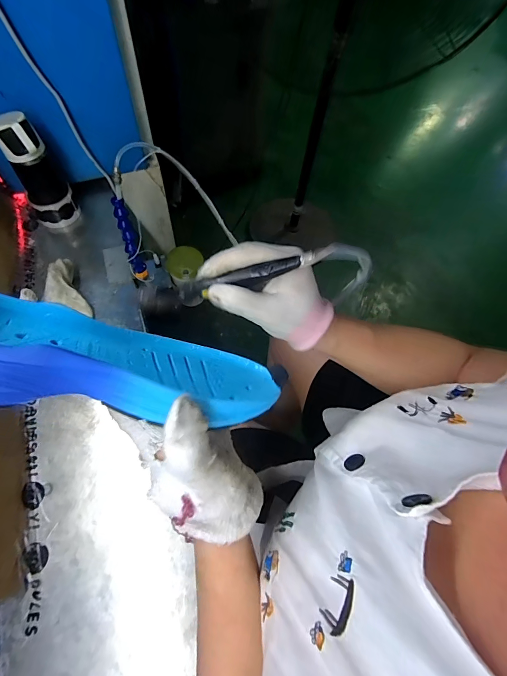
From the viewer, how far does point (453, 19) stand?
2.613 ft

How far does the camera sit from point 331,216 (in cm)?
166.4

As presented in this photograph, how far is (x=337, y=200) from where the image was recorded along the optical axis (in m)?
1.686

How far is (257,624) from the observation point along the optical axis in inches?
10.04

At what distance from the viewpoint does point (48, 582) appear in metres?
0.433

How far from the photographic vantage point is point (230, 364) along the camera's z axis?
298mm

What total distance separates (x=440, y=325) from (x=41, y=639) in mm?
1676

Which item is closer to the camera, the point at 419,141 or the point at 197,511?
the point at 197,511

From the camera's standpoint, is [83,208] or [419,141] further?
[419,141]

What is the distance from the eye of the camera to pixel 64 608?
0.422 m

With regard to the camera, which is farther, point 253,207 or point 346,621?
point 253,207

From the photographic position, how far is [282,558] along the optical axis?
0.264 metres

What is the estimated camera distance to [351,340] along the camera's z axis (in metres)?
0.326

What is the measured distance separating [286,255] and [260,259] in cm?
2.1

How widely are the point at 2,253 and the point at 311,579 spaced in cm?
64.0

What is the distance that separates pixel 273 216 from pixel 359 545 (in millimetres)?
1535

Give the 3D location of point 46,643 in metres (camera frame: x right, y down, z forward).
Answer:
(-0.234, 0.342, 0.409)

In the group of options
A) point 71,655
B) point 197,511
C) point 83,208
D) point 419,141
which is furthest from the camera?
point 419,141

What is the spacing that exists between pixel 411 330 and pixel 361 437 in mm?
141

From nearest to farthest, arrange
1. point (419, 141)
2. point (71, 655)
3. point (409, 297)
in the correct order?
point (71, 655)
point (409, 297)
point (419, 141)

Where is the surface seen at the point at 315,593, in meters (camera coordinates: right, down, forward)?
(0.038, 0.153, 0.221)

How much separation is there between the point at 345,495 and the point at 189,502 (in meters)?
0.115

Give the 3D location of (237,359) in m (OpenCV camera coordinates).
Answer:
(-0.014, 0.017, 0.303)
